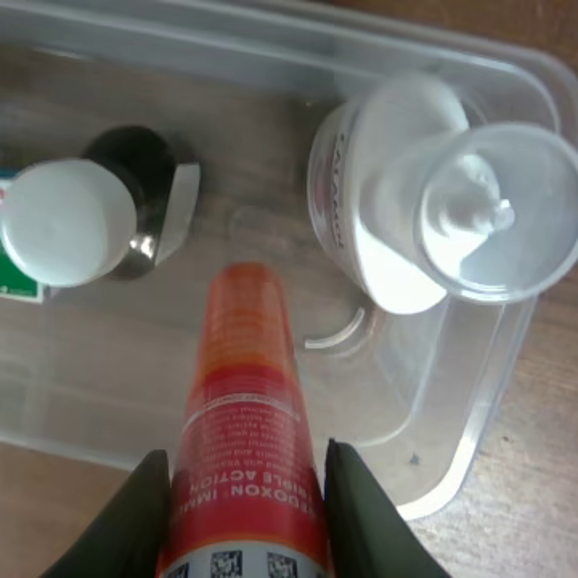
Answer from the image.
**Destination is the white cap @ (68, 223). Moving the container @ (58, 378) there: closer to the camera or farther from the camera?
A. farther
B. closer**
B.

**quick one: in the image, would the white cap @ (68, 223) go down or up to get to the container @ (58, 378)?
A. down
B. up**
A.

**Hey, quick question: would the white cap @ (68, 223) be too wide for the gripper if the fingers open to 46 millimetres?
A. No
B. Yes**
A.

**Right or left? Which way must the container @ (58, 378) be moved for it to appear horizontally centred in the photo?
A. left
B. right**
B.

